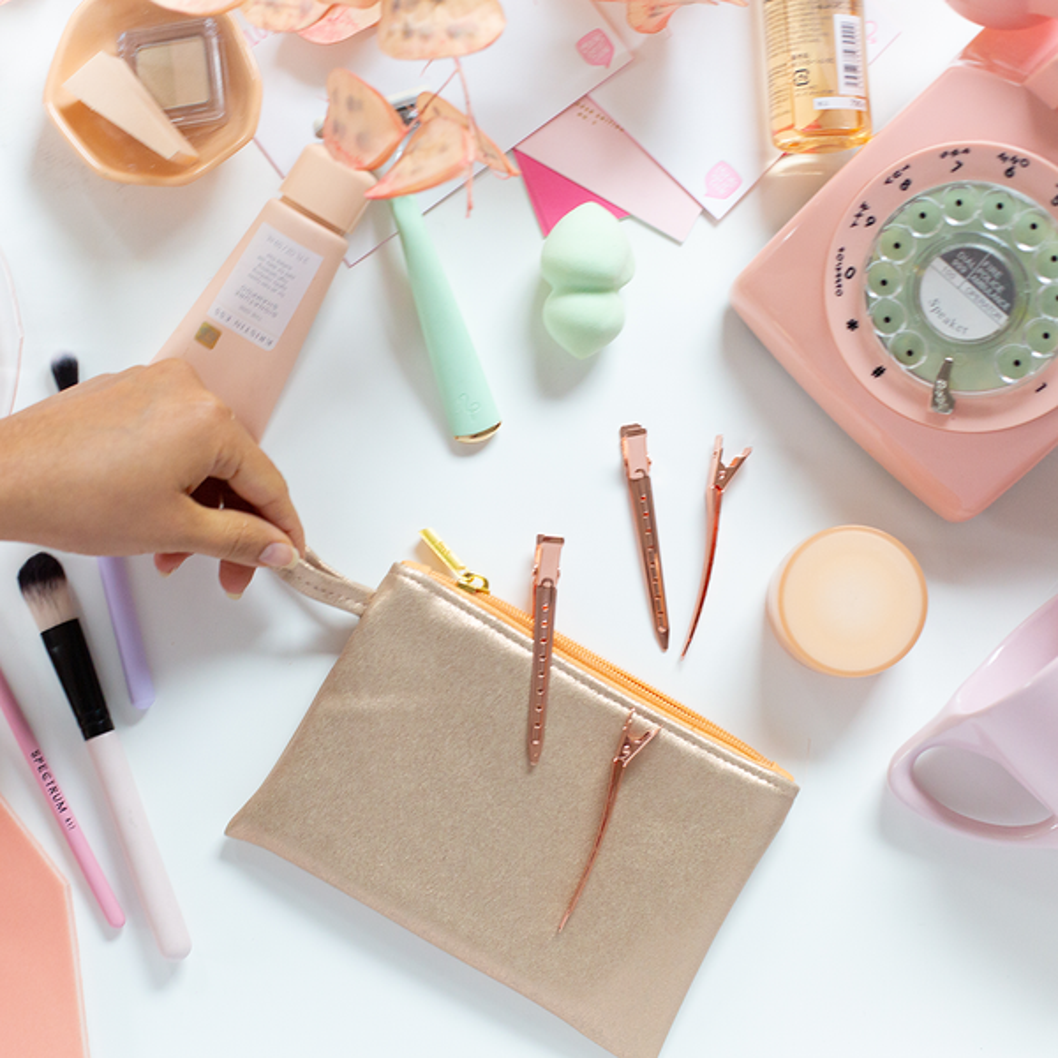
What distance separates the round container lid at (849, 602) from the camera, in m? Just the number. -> 0.494
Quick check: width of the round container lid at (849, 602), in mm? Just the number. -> 58
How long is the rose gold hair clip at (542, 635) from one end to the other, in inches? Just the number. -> 3.4
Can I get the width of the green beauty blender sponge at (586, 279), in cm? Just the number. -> 3.1
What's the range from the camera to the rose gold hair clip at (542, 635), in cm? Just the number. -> 48.8
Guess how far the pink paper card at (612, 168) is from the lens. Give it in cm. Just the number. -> 50.7
